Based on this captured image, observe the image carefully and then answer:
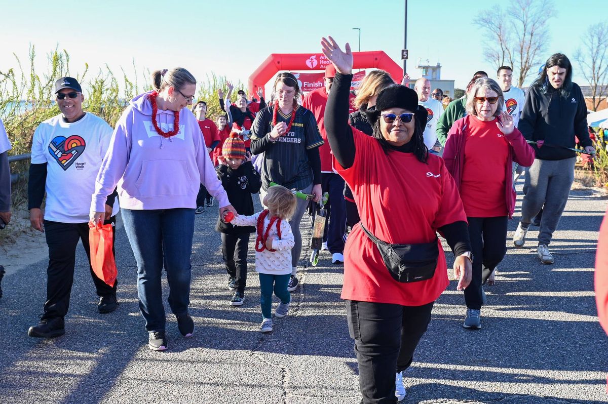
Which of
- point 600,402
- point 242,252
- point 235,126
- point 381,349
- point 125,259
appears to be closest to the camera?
point 381,349

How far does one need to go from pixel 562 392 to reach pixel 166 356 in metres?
2.64

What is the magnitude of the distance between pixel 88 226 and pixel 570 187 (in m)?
5.23

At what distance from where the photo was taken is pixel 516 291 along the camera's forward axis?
564cm

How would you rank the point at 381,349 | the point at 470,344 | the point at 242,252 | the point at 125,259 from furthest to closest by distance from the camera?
1. the point at 125,259
2. the point at 242,252
3. the point at 470,344
4. the point at 381,349

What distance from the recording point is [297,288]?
5.73 metres

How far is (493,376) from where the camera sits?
375 centimetres

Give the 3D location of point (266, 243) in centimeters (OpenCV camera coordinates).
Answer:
(-30, 33, 457)

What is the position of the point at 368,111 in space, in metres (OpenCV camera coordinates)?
(0.34, -0.49, 3.05)

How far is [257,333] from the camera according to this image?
454 cm

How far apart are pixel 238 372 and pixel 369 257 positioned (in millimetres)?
1482

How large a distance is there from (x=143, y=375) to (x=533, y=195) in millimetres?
4959

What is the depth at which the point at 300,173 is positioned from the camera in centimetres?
543

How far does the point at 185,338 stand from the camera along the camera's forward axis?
14.5 ft

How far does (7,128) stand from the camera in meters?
9.13

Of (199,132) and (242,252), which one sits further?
(242,252)

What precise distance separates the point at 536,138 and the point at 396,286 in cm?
454

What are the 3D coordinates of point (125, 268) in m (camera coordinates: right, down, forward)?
(-2.03, 0.76, 6.51)

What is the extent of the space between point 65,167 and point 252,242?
3.73 m

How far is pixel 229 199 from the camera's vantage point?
534cm

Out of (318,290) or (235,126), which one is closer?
(318,290)

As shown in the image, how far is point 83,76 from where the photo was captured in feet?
39.0

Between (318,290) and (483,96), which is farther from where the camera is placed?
(318,290)
